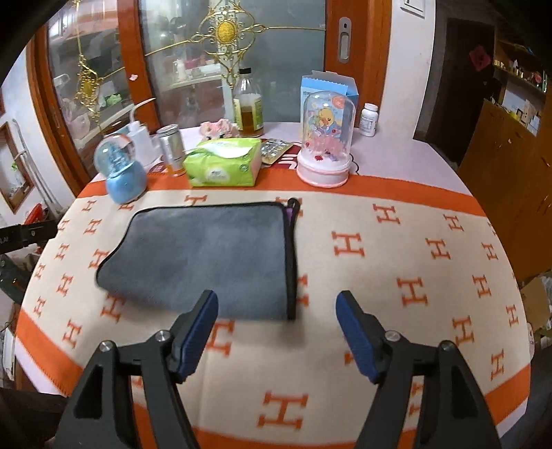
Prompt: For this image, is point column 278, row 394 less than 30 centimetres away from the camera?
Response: Yes.

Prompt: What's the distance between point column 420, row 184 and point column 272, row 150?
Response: Around 36.6 centimetres.

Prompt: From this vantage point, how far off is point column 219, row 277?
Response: Around 25.7 centimetres.

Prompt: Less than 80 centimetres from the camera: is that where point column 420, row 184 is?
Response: Yes.

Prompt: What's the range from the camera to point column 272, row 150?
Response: Around 47.7 centimetres.

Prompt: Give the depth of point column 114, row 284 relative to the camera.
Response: Around 23.0 centimetres.

